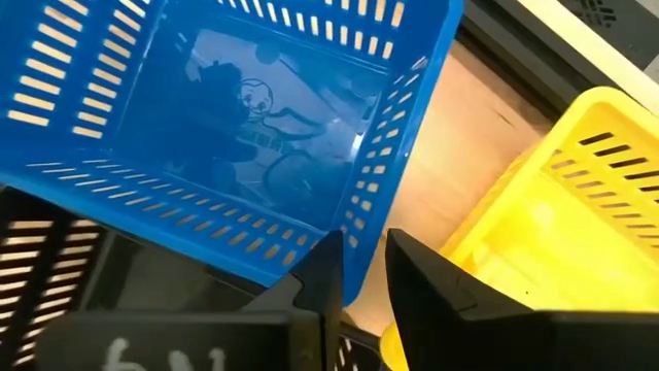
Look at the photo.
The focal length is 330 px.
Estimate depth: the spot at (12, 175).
0.116 m.

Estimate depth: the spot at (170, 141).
0.171 m.

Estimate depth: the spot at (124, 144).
0.174 m.

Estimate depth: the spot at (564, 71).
0.146 m.

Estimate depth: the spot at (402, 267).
0.094 m.

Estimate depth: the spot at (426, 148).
0.164 m.

